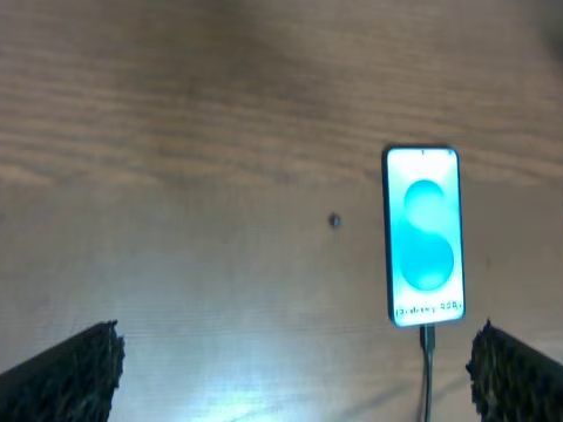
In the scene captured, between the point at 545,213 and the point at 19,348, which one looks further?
the point at 545,213

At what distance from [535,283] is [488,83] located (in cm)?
20.8

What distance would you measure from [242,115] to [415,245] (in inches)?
7.43

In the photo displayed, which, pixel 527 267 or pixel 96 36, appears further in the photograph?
pixel 527 267

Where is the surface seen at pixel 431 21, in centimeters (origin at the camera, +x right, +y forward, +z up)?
(14.3, 35.6, 18.1)

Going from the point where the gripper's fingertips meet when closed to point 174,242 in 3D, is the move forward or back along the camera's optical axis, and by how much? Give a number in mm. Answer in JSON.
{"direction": "forward", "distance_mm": 202}

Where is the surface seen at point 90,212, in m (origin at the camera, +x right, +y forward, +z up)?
(-0.139, 0.285, -0.001)

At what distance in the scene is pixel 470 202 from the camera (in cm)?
35.9

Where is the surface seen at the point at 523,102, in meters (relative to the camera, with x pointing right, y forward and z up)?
(0.249, 0.378, 0.112)

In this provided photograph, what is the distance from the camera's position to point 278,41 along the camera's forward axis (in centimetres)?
32.1

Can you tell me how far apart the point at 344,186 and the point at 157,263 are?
164 millimetres

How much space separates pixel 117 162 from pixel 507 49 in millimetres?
384

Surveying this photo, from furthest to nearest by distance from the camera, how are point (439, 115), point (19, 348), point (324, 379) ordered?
point (439, 115) > point (324, 379) > point (19, 348)

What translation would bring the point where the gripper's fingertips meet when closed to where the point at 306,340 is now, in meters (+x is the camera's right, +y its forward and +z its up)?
(0.018, 0.224, -0.075)

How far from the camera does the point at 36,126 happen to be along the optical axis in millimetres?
279

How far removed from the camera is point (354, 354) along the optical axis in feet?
1.075

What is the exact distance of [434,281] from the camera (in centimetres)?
34.0

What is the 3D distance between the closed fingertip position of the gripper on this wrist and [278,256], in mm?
220

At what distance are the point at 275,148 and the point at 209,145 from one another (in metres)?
0.053

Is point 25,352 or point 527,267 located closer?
point 25,352

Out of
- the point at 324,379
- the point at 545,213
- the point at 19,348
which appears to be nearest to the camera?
the point at 19,348

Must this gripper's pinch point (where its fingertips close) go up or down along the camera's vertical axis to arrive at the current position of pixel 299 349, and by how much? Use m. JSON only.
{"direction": "down", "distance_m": 0.082}

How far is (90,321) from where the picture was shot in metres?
0.283

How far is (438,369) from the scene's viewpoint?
1.135ft

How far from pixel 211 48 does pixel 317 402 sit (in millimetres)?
305

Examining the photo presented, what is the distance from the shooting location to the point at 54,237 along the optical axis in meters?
0.279

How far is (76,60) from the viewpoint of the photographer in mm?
286
